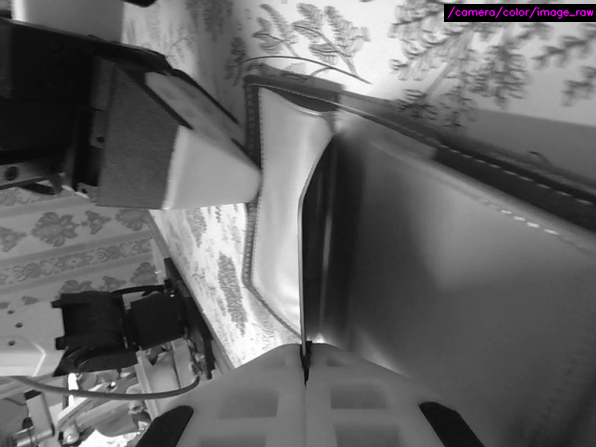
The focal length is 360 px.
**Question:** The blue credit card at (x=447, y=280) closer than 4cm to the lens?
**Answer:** No.

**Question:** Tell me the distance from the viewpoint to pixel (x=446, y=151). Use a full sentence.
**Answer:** From the lens, pixel (x=446, y=151) is about 7.8cm away.

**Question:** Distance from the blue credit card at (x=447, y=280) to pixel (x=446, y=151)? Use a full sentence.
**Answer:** Pixel (x=446, y=151) and the blue credit card at (x=447, y=280) sit about 2.9cm from each other.

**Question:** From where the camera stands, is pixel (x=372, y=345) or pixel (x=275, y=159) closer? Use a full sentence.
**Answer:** Of the two, pixel (x=372, y=345) and pixel (x=275, y=159), the one nearest the camera is pixel (x=372, y=345).

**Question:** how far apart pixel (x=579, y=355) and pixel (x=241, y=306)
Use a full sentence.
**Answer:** Pixel (x=579, y=355) and pixel (x=241, y=306) are 21.5cm apart.

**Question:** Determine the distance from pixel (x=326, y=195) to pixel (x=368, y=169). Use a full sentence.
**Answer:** The Euclidean distance from pixel (x=326, y=195) to pixel (x=368, y=169) measures 2.0cm.

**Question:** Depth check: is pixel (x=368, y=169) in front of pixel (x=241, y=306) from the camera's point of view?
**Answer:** Yes.

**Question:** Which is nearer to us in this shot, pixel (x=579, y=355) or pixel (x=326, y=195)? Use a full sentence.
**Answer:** In this photo, of pixel (x=579, y=355) and pixel (x=326, y=195), the one closer to the camera is pixel (x=579, y=355).

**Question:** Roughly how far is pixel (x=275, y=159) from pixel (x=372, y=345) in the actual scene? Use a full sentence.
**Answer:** The 3D distance between pixel (x=275, y=159) and pixel (x=372, y=345) comes to 7.7cm.

